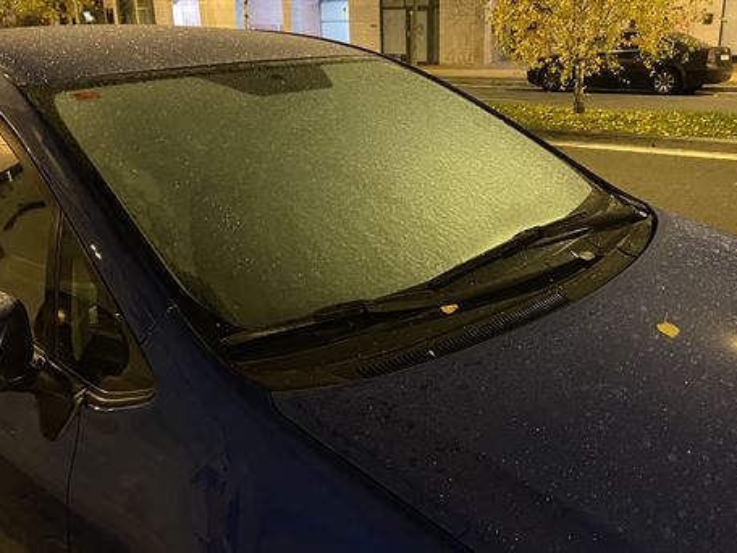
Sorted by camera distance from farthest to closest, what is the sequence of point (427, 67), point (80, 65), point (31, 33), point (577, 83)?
point (427, 67) → point (577, 83) → point (31, 33) → point (80, 65)

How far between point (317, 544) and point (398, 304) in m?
0.63

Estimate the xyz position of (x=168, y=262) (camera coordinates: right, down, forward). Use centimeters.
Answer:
(-40, -3, 166)

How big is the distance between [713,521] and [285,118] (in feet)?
4.78

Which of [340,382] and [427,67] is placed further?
[427,67]

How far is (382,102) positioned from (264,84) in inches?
15.1

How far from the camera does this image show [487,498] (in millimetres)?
1257

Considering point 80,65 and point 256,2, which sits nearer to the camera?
point 80,65

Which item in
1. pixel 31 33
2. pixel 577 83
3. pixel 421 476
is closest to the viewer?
pixel 421 476

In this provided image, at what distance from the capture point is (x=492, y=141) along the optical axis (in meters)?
2.57

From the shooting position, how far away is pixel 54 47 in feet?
7.17

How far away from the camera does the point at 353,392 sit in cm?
147

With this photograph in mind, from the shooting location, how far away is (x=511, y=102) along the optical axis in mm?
15457

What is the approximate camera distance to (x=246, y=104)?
217cm

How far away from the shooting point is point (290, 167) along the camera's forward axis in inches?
81.5

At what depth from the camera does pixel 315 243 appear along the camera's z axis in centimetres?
188

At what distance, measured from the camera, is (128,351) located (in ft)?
5.20

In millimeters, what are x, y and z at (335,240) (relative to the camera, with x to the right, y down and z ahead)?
(-78, -86, 1917)

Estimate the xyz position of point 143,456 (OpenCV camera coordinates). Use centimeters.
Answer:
(-40, 32, 146)

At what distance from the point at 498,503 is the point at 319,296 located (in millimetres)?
664

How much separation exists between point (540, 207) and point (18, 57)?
143 centimetres

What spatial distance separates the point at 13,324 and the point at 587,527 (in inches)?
44.1

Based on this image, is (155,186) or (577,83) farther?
(577,83)
